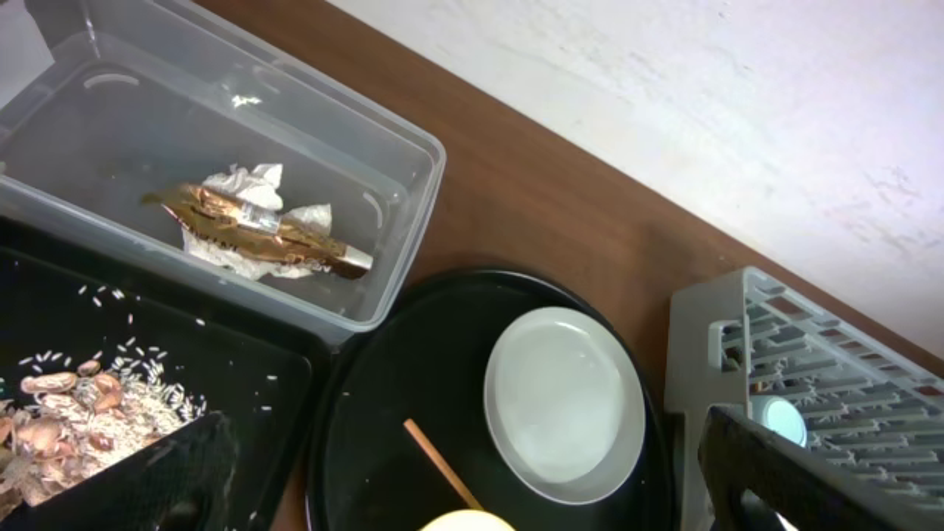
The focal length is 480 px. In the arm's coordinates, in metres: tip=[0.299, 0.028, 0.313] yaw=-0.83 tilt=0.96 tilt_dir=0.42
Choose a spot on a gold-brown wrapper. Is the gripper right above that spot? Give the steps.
Gold-brown wrapper: at (224, 220)
Going straight down, the gripper lands at: (294, 473)
Gap right in the picture ~ -0.084 m
Gap up in the picture ~ 0.175 m
Picture right, in the arm's axes = (cos(yaw), sin(yaw)) = (cos(-0.83), sin(-0.83)) = (0.675, -0.738)
Picture up, in the arm's axes = (-sin(yaw), cos(yaw)) = (0.738, 0.675)
Move = gap right * picture right + gap up * picture up = -0.084 * (0.675, -0.738) + 0.175 * (0.738, 0.675) = (0.072, 0.180) m
New position = tip + move = (0.299, 0.028) + (0.072, 0.180) = (0.371, 0.208) m
Length of the move = sqrt(0.072**2 + 0.180**2) = 0.194 m
Lined up (within 0.02 m)? 0.194 >= 0.02, so no
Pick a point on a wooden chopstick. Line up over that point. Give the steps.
Wooden chopstick: at (415, 429)
Going straight down, the gripper lands at: (294, 473)
Gap right in the picture ~ 0.096 m
Gap up in the picture ~ 0.038 m
Picture right, in the arm's axes = (cos(yaw), sin(yaw)) = (cos(-0.83), sin(-0.83)) = (0.675, -0.738)
Picture up, in the arm's axes = (-sin(yaw), cos(yaw)) = (0.738, 0.675)
Move = gap right * picture right + gap up * picture up = 0.096 * (0.675, -0.738) + 0.038 * (0.738, 0.675) = (0.093, -0.045) m
New position = tip + move = (0.299, 0.028) + (0.093, -0.045) = (0.392, -0.017) m
Length of the move = sqrt(0.093**2 + (-0.045)**2) = 0.103 m
Already lined up (within 0.02 m)? 0.103 >= 0.02, so no
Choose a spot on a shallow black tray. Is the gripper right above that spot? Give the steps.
Shallow black tray: at (407, 375)
Going straight down, the gripper lands at: (294, 473)
Gap right in the picture ~ 0.085 m
Gap up in the picture ~ 0.086 m
Picture right, in the arm's axes = (cos(yaw), sin(yaw)) = (cos(-0.83), sin(-0.83)) = (0.675, -0.738)
Picture up, in the arm's axes = (-sin(yaw), cos(yaw)) = (0.738, 0.675)
Move = gap right * picture right + gap up * picture up = 0.085 * (0.675, -0.738) + 0.086 * (0.738, 0.675) = (0.121, -0.005) m
New position = tip + move = (0.299, 0.028) + (0.121, -0.005) = (0.420, 0.023) m
Length of the move = sqrt(0.121**2 + (-0.005)**2) = 0.121 m
Lined up (within 0.02 m)? 0.121 >= 0.02, so no
